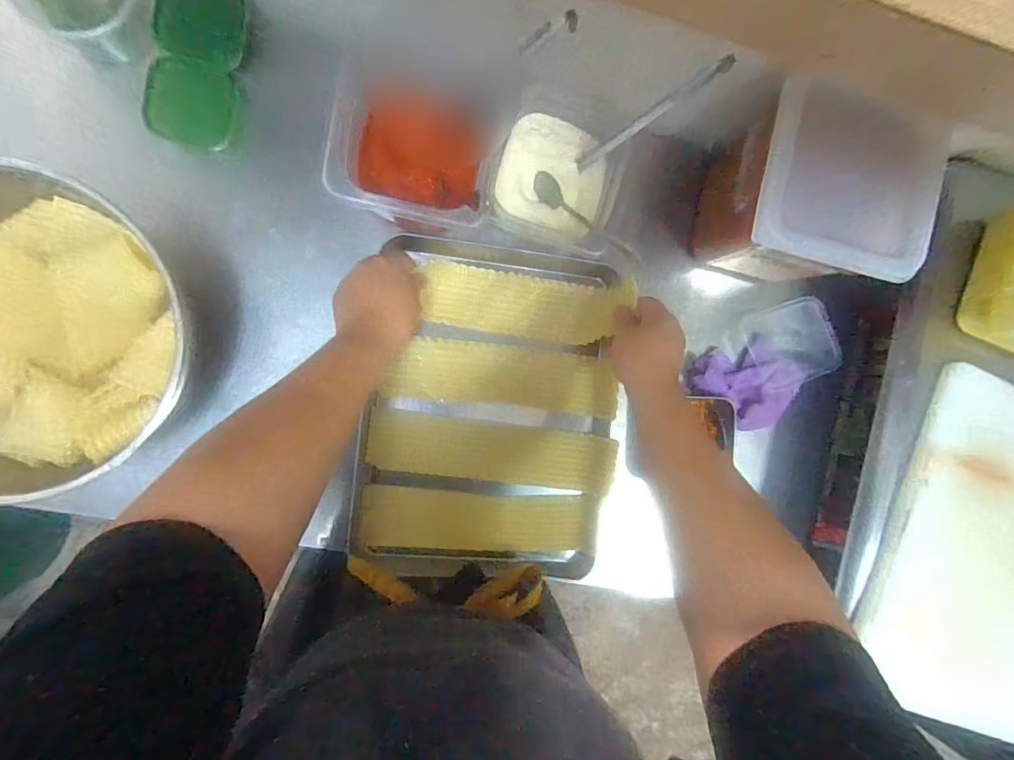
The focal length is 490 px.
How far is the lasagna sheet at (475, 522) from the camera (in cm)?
60.7
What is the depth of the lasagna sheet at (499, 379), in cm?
62.3
